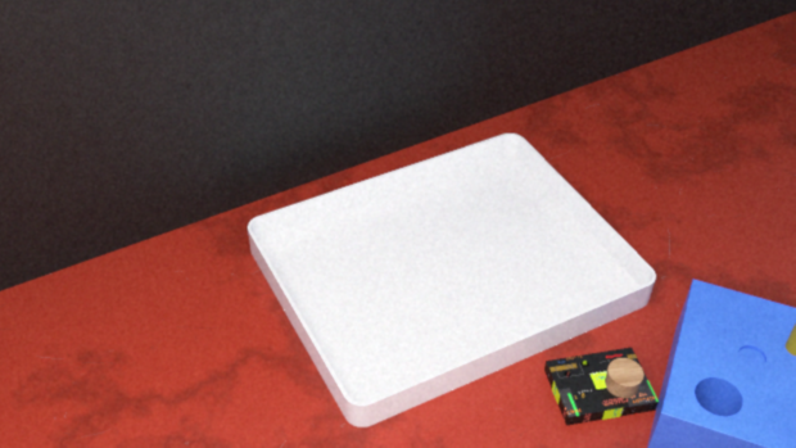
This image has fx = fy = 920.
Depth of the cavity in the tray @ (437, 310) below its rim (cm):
2
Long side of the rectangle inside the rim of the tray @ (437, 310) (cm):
25
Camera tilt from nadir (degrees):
46
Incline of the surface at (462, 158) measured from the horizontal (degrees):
90
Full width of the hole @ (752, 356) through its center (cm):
2
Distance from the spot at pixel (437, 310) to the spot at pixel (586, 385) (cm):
12
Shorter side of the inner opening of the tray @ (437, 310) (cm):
19
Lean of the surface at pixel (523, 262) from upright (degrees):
90
